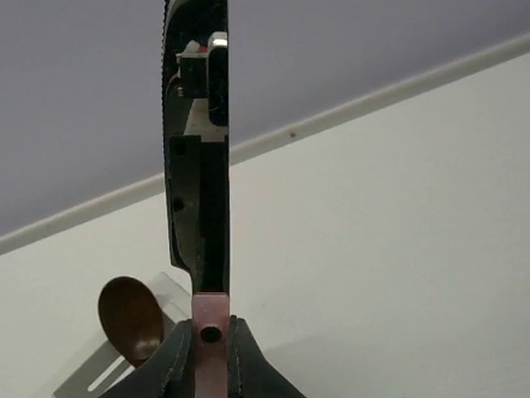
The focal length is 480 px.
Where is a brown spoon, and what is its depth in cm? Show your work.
Location: (129, 310)
Endpoints: (108, 340), (153, 294)
Apparent size = √((153 - 108)² + (340 - 294)²) = 64 px
Real size ≈ 3.5 cm
Depth = focal length × real size / apparent size = 480 × 3.5 / 64 = 26.2 cm
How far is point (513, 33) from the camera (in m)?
0.465
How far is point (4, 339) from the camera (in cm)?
49.4
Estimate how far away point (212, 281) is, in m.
0.132
